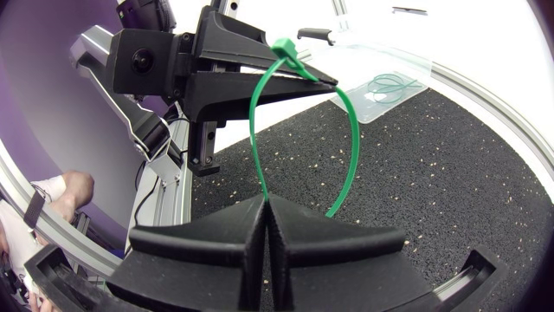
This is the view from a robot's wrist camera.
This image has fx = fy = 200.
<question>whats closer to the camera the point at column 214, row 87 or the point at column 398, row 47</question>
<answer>The point at column 214, row 87.</answer>
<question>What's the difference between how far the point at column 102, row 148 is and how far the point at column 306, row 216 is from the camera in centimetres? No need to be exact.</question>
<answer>~58 cm.</answer>
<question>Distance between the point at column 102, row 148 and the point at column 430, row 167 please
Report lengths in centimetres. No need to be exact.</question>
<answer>~110 cm.</answer>
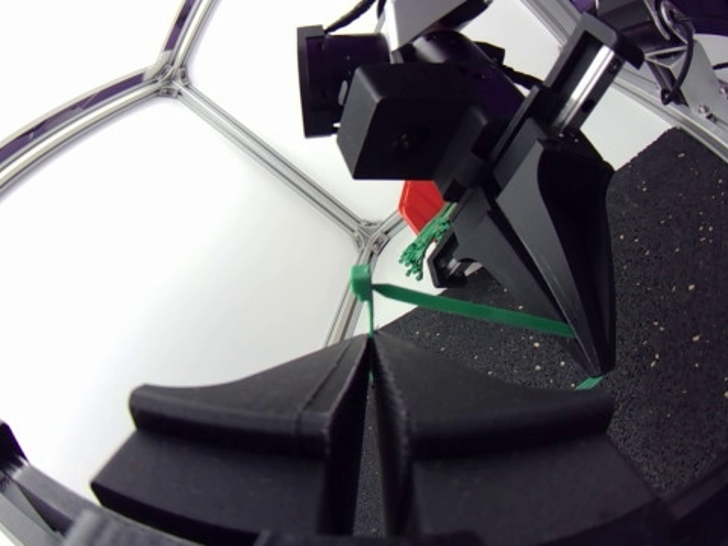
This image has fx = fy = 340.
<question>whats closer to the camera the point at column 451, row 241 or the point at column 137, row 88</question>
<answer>The point at column 451, row 241.</answer>
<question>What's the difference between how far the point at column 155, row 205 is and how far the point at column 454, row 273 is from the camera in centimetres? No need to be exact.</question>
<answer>~41 cm.</answer>
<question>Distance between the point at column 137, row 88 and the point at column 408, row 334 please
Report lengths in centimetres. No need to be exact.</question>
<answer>~87 cm.</answer>
